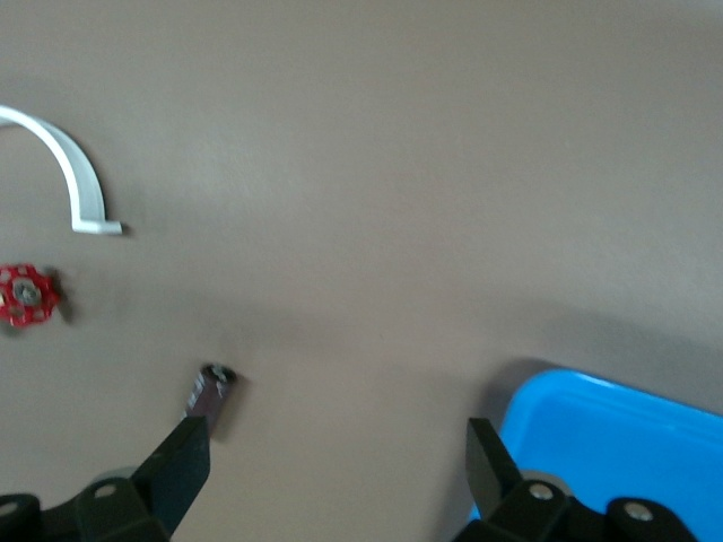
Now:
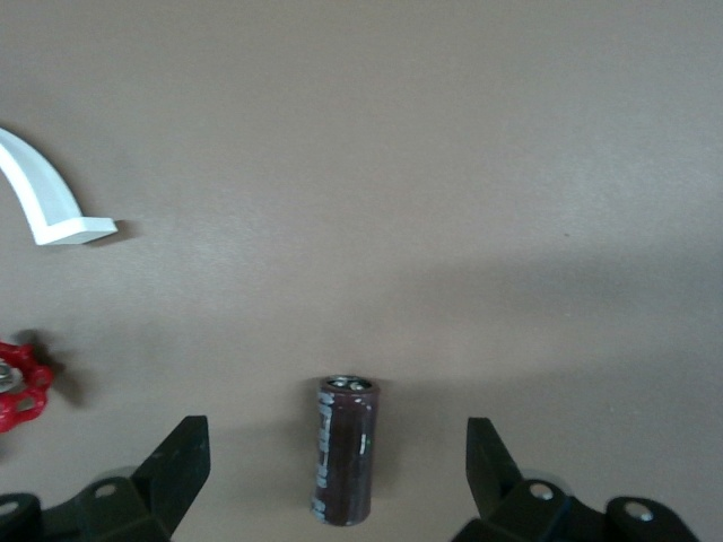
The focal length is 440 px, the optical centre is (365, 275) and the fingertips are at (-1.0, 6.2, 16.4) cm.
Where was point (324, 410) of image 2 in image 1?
[197, 383]
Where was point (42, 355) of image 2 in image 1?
[56, 286]
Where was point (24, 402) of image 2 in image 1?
[37, 312]
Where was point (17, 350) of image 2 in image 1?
[42, 279]
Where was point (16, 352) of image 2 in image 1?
[41, 280]
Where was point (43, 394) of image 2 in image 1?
[49, 310]
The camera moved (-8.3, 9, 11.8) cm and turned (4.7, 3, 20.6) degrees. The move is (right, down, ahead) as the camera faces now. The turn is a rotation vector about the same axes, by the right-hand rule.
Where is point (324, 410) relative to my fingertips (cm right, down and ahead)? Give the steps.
Match in image 1: (197, 383)
Lens distortion: small
With the camera's turn undone = (197, 383) rotated by (-4.7, -3, -20.6) degrees = (223, 484)
Shift in x = 223 − 324 = -101 px
Pixels from centre = 223 − 365 = -142 px
Depth = (focal length × move right − pixels from centre × move ahead) ÷ shift = (440 × (-8.3) − (-142) × 11.8) ÷ (-101) = (-3652 − (-1675.6)) ÷ (-101) = -1976.4 ÷ (-101) = 19.6 cm
Right of the camera = (x − centre x) × depth ÷ focal length = (324 − 365) × 19.6 ÷ 440 = -1.8 cm
Down from the camera = (y − centre y) × depth ÷ focal length = (410 − 275) × 19.6 ÷ 440 = 6.0 cm
Offset = (right, down, depth) − fingertips = (-1.8, 6.0, 19.6) − (-1.0, 6.2, 16.4) = (-0.8, -0.2, 3.2) cm
Would closing now pinch that exact spot? no
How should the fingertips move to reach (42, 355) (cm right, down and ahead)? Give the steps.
Match in image 1: (56, 286)
Lens distortion: small
With the camera's turn undone = (56, 286) rotated by (-4.7, -3, -20.6) degrees = (47, 441)
Shift in y = 441 − 355 = 86 px
Pixels from centre = 441 − 275 = 166 px
Depth = (focal length × move down − pixels from centre × move ahead) ÷ shift = (440 × 9 − 166 × 11.8) ÷ 86 = (3960 − 1958.8) ÷ 86 = 2001.2 ÷ 86 = 23.3 cm
Right of the camera ≈ -17.3 cm
Down from the camera ≈ 4.3 cm
Offset = (right, down, depth) − fingertips = (-17.3, 4.3, 23.3) − (-1.0, 6.2, 16.4) = (-16.3, -1.9, 6.9) cm
Would closing now pinch that exact spot? no
